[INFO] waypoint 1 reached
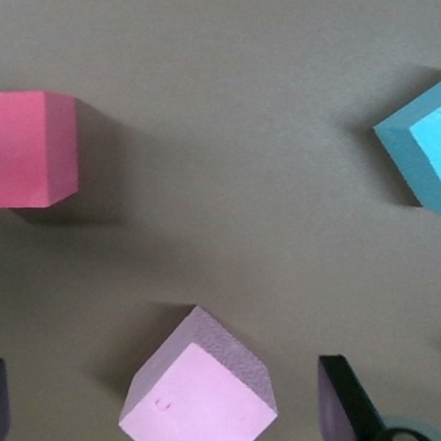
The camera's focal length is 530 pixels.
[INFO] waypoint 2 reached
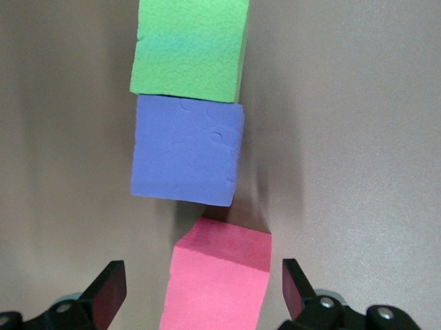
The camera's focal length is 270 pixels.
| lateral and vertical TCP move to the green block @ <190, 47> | 0.6 cm to the left, 12.6 cm up |
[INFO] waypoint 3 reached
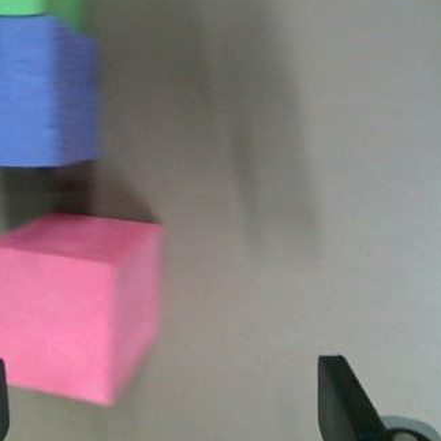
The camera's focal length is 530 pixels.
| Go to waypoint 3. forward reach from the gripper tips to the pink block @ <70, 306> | 3.9 cm |
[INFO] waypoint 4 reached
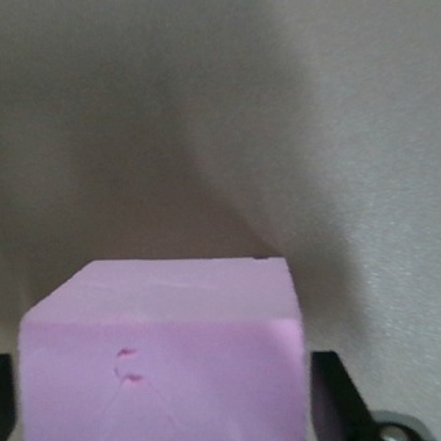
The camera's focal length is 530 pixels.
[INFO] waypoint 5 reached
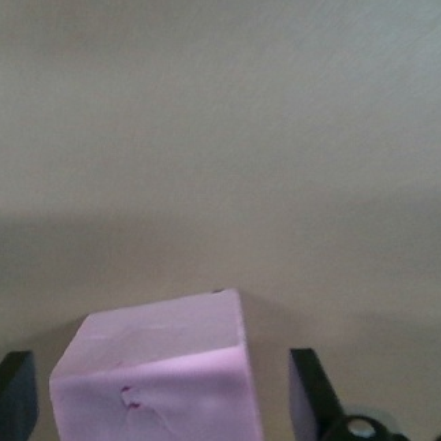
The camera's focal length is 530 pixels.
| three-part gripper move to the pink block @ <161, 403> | 0.0 cm to the left, 1.2 cm down, 0.2 cm back |
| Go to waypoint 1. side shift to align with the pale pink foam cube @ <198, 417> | 1.2 cm to the right |
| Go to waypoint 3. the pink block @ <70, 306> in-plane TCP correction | 3.8 cm to the left, 0.4 cm up |
